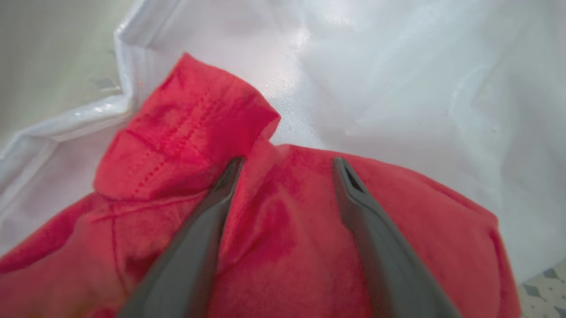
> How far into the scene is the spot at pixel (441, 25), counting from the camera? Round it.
Around 0.11 meters.
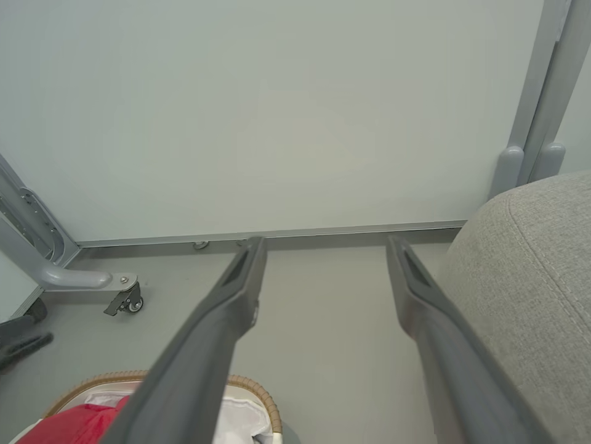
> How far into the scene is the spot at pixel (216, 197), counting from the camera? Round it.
Around 0.61 meters.
